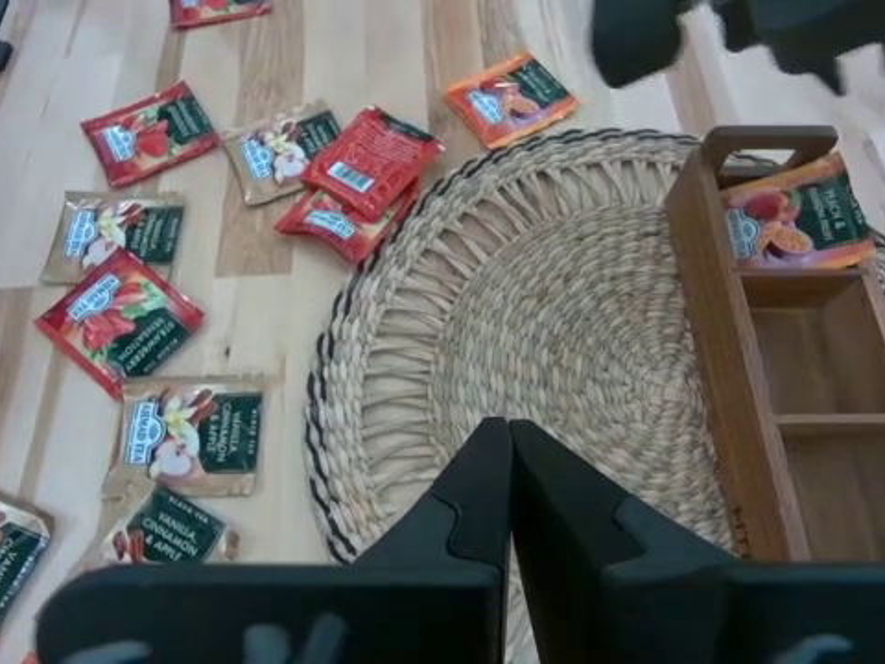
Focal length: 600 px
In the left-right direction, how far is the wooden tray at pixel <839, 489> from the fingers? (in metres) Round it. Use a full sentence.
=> The lateral move that lines the hand up with the wooden tray at pixel <839, 489> is 0.18 metres right.
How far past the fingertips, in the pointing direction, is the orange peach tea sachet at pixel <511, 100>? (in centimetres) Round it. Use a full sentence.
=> The forward distance from the fingertips along the gripper's axis to the orange peach tea sachet at pixel <511, 100> is 36 centimetres.
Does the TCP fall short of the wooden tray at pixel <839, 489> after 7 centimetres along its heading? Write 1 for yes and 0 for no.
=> 1
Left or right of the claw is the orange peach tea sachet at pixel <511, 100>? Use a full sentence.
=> Relative to the gripper, the orange peach tea sachet at pixel <511, 100> is on the right.
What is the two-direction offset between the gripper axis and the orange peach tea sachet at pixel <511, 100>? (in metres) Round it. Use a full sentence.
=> Aligning the claw with the orange peach tea sachet at pixel <511, 100> in the gripper's frame takes 0.03 metres right and 0.06 metres up.
